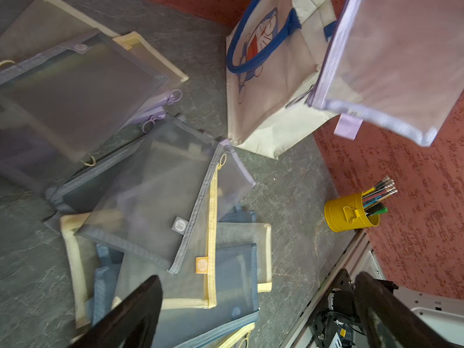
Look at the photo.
the bag at pixel [275, 56] along-axis distance ahead of gripper - 328mm.
the bag at pixel [275, 56] vert. offset from the gripper's centerline, wrist cam - 104mm up.
the bag at pixel [275, 56] sideways distance from gripper - 29mm to the right.
